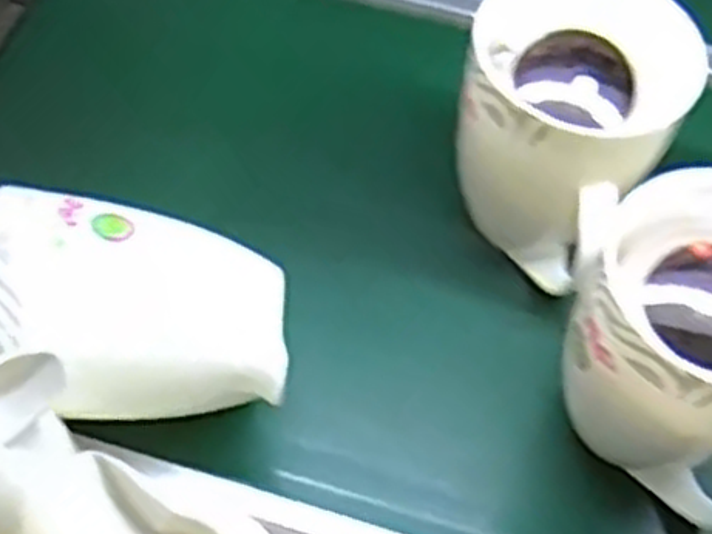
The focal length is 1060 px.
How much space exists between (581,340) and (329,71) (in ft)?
1.542

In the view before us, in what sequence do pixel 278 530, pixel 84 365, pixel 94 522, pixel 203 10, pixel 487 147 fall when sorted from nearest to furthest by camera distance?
pixel 94 522 < pixel 84 365 < pixel 278 530 < pixel 487 147 < pixel 203 10

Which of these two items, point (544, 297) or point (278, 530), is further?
point (544, 297)

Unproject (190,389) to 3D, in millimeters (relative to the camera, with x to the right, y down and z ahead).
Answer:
(-106, 78, 666)

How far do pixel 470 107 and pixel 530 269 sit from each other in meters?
0.154

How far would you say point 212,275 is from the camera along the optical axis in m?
0.669

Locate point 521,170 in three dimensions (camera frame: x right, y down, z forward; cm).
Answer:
(11.8, -6.9, 77.0)

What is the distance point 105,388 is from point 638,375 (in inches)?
12.68

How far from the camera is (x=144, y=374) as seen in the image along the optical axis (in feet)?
2.130

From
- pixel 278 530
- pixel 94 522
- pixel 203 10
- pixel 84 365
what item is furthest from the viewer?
pixel 203 10

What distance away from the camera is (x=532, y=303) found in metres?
0.844

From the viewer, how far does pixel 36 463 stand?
51.2 cm

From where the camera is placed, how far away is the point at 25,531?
509 mm

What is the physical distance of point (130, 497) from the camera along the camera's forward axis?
0.512 meters

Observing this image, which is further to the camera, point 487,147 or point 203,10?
point 203,10

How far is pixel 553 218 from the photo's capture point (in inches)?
31.16

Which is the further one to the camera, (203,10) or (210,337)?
(203,10)

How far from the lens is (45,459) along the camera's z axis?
515mm

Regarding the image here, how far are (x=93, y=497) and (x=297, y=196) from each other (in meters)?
0.503

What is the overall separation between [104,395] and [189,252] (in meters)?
0.106

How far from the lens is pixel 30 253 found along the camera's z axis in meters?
0.642

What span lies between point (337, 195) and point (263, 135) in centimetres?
10.8

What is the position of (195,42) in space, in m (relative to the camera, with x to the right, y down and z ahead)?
(-0.159, -0.222, 1.049)
